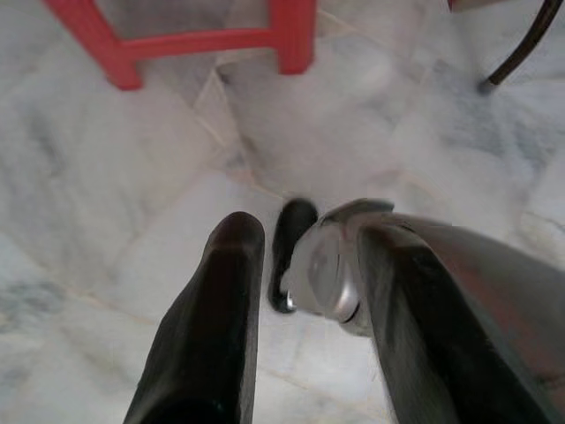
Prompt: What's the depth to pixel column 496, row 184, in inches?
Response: approx. 25.5in

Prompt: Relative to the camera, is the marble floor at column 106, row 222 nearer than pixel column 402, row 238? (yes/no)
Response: no

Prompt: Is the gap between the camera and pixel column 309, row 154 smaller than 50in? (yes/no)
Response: yes

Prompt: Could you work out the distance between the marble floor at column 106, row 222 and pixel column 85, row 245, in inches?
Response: approx. 2.1in

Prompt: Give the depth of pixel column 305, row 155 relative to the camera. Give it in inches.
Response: approx. 24.7in

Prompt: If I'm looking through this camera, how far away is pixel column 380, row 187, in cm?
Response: approx. 63.6cm

